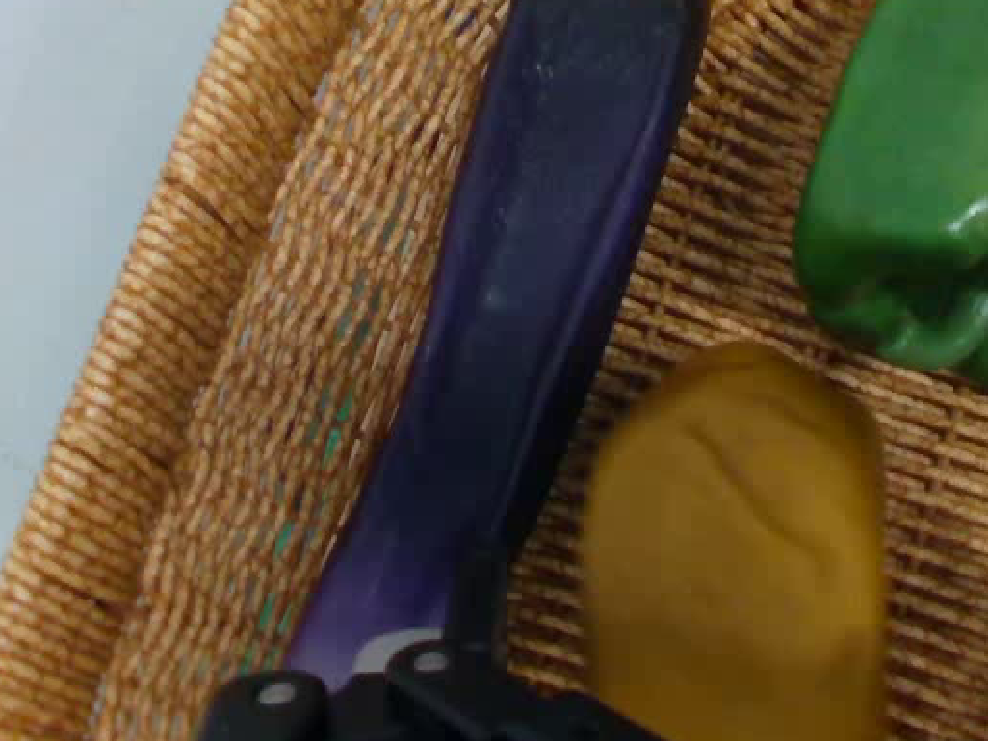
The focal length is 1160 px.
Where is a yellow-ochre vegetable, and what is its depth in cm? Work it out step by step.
Location: (742, 557)
Edges: (578, 554), (884, 546)
Size in the image = √((884 − 578)² + (554 − 546)²) = 306 px
Physical size ≈ 4.7 cm
Distance from the camera = focal length × physical size / size in the image = 1160 × 4.7 / 306 = 17.8 cm
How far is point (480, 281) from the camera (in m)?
0.20
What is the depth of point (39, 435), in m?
0.28
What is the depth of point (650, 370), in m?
0.23
